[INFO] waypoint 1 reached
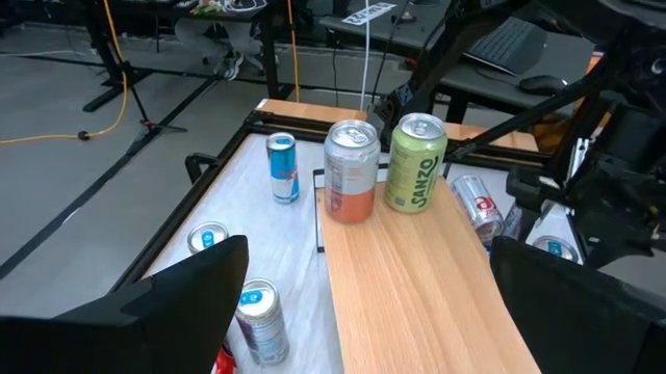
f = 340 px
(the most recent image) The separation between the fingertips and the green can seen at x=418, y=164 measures 0.302 meters.
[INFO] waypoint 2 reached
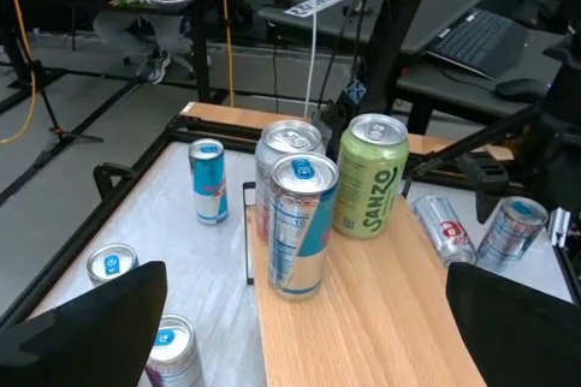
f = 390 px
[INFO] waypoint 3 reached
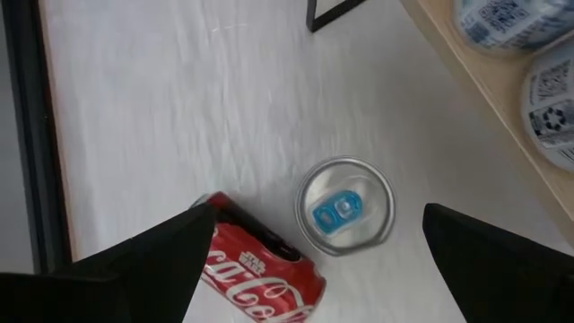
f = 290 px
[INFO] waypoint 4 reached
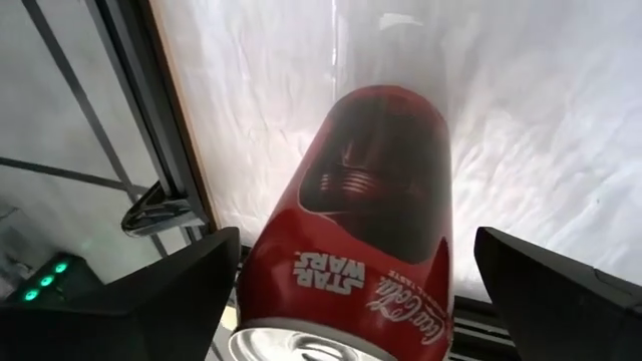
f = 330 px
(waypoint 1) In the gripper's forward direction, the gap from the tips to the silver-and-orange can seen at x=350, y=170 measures 0.266 meters.
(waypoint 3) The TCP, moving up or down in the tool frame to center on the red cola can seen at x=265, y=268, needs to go 0.088 meters down.
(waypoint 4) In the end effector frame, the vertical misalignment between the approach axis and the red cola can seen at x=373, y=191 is 0.019 meters up.
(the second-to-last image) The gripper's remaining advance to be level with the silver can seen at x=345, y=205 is 0.035 meters.
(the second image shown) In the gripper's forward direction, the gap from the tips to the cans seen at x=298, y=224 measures 0.186 meters.
